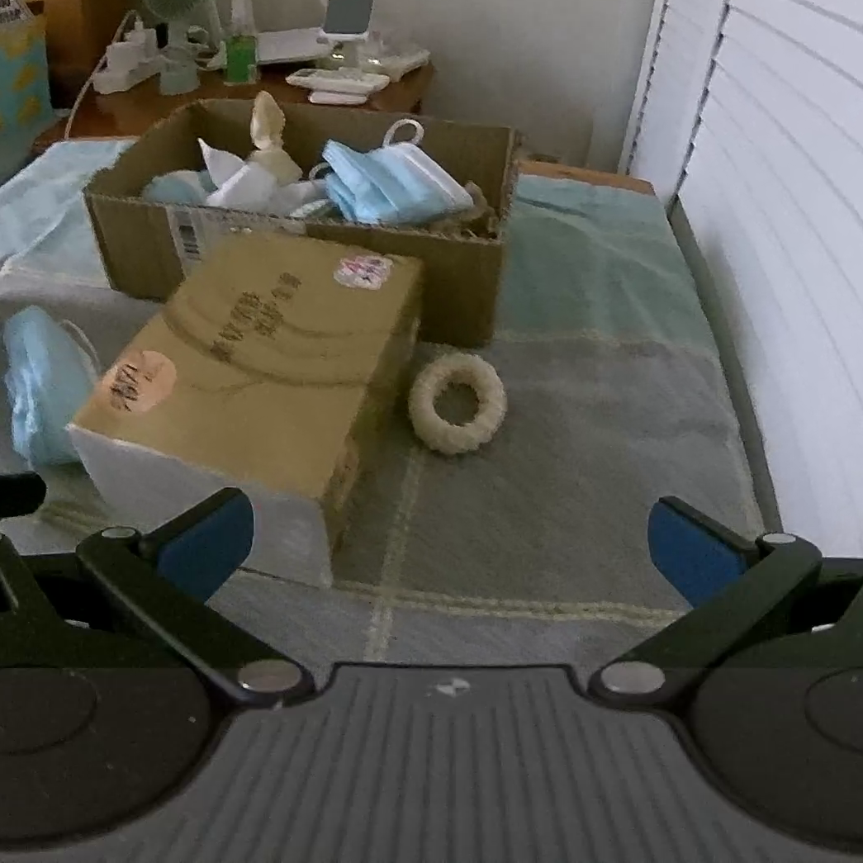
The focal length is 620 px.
need width of the cream scrunchie located at (457, 368)
No need to be exact. Say it as you would aloud.
forty-one millimetres
What's the z-distance of the cream scrunchie located at (457, 368) from the camera? No need to be exact. Say it as you would aloud.
two hundred seventy-one millimetres
Range to the cardboard box located at (150, 245)? No need to be exact. Say it as you would aloud.
two hundred eighty-eight millimetres
What distance is there between the bedsheet located at (513, 552) and the cream scrunchie located at (457, 368)? No need to be exact. Say it as you would aloud.
eighty-six millimetres
